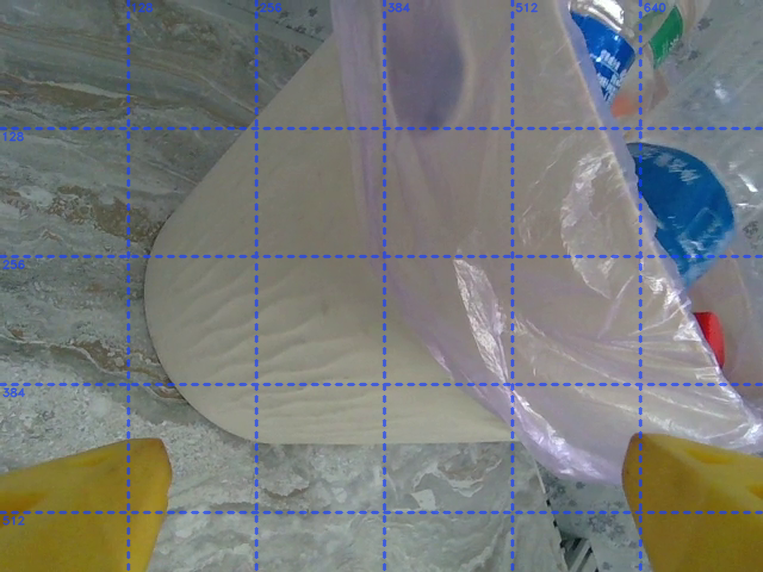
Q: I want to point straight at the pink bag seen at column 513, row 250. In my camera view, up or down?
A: Seen from the hand camera, aiming at the pink bag seen at column 513, row 250 calls for a shift up.
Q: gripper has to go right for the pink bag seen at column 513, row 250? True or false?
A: true
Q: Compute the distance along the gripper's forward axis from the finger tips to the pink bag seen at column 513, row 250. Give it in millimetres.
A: Projected onto the approach axis, the distance from the fingertips to the pink bag seen at column 513, row 250 comes to 38 millimetres.
